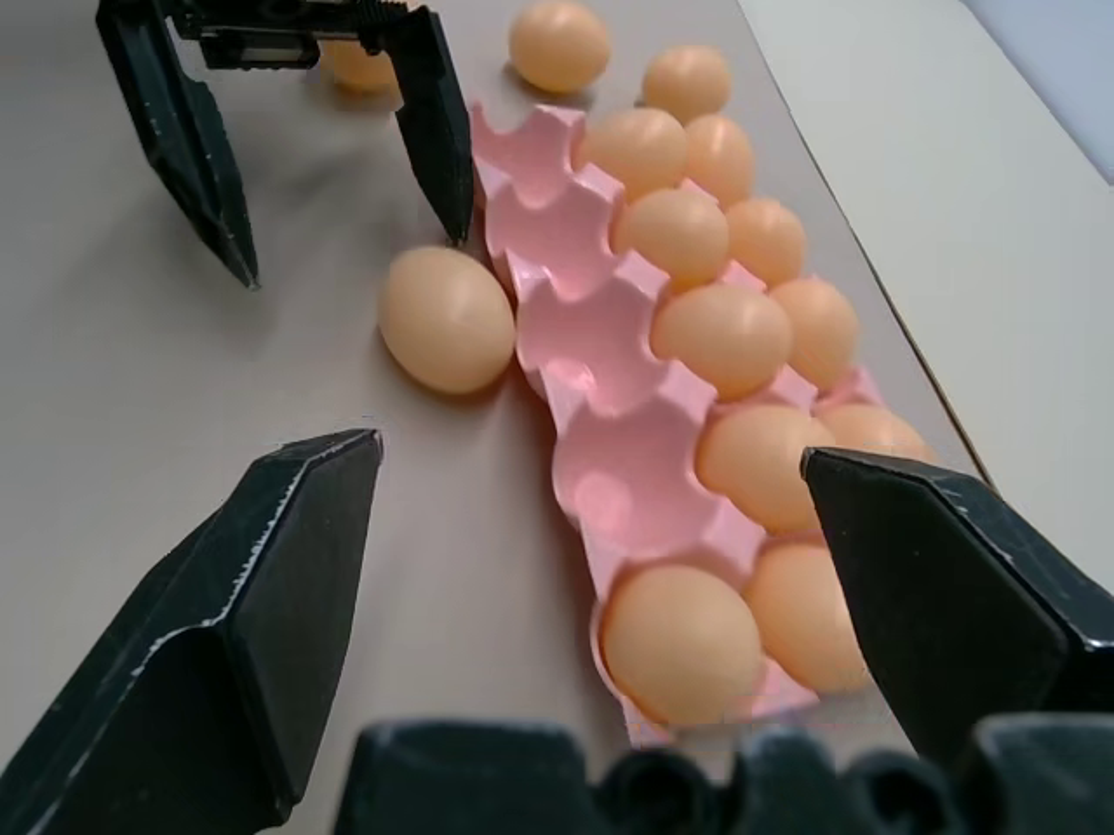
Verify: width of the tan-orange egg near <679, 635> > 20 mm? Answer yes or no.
Yes
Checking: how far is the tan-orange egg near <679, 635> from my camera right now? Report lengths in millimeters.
The depth is 160 mm.
